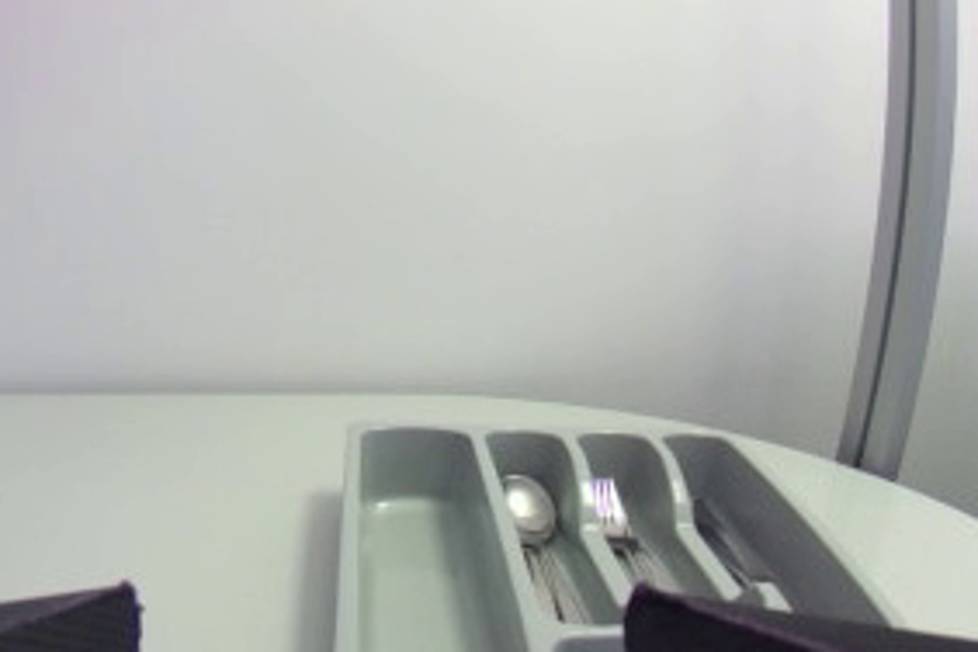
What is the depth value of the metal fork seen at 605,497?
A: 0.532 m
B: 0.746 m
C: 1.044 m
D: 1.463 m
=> A
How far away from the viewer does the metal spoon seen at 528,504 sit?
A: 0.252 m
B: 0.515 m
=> B
